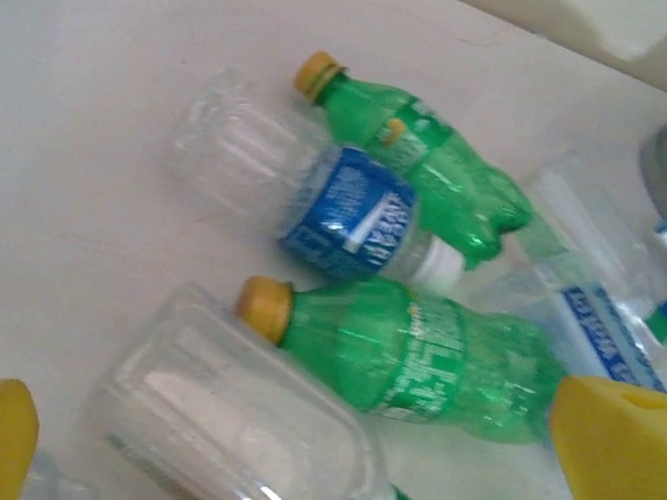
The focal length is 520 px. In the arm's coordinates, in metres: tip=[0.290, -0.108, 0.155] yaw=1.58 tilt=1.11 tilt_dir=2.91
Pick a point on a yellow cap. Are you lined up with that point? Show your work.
Yellow cap: at (263, 305)
Going straight down, the gripper lands at: (163, 478)
Error right in the picture ≈ 0.033 m
Error up in the picture ≈ 0.065 m
Picture right, in the arm's axes = (cos(yaw), sin(yaw)) = (cos(1.58), sin(1.58)) = (-0.009, 1.000)
Picture up, in the arm's axes = (-sin(yaw), cos(yaw)) = (-1.000, -0.009)
Move = error right * picture right + error up * picture up = 0.033 * (-0.009, 1.000) + 0.065 * (-1.000, -0.009) = (-0.065, 0.032) m
Goal = tip + move = (0.290, -0.108) + (-0.065, 0.032) = (0.225, -0.076) m
Length of the move = sqrt((-0.065)^2 + 0.032^2) = 0.072 m
Lined up (within 0.02 m)? 0.072 >= 0.02, so no
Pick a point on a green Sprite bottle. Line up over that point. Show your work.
Green Sprite bottle: at (424, 358)
Going straight down, the gripper lands at: (163, 478)
Error right in the picture ≈ 0.097 m
Error up in the picture ≈ 0.047 m
Picture right, in the arm's axes = (cos(yaw), sin(yaw)) = (cos(1.58), sin(1.58)) = (-0.009, 1.000)
Picture up, in the arm's axes = (-sin(yaw), cos(yaw)) = (-1.000, -0.009)
Move = error right * picture right + error up * picture up = 0.097 * (-0.009, 1.000) + 0.047 * (-1.000, -0.009) = (-0.048, 0.097) m
Goal = tip + move = (0.290, -0.108) + (-0.048, 0.097) = (0.242, -0.011) m
Length of the move = sqrt((-0.048)^2 + 0.097^2) = 0.108 m
Already lined up (within 0.02 m)? 0.108 >= 0.02, so no
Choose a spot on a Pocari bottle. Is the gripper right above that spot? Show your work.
Pocari bottle: at (333, 207)
Going straight down, the gripper lands at: (163, 478)
Error right in the picture ≈ 0.062 m
Error up in the picture ≈ 0.116 m
Picture right, in the arm's axes = (cos(yaw), sin(yaw)) = (cos(1.58), sin(1.58)) = (-0.009, 1.000)
Picture up, in the arm's axes = (-sin(yaw), cos(yaw)) = (-1.000, -0.009)
Move = error right * picture right + error up * picture up = 0.062 * (-0.009, 1.000) + 0.116 * (-1.000, -0.009) = (-0.117, 0.061) m
Goal = tip + move = (0.290, -0.108) + (-0.117, 0.061) = (0.173, -0.047) m
Length of the move = sqrt((-0.117)^2 + 0.061^2) = 0.132 m
Lined up (within 0.02 m)? 0.132 >= 0.02, so no
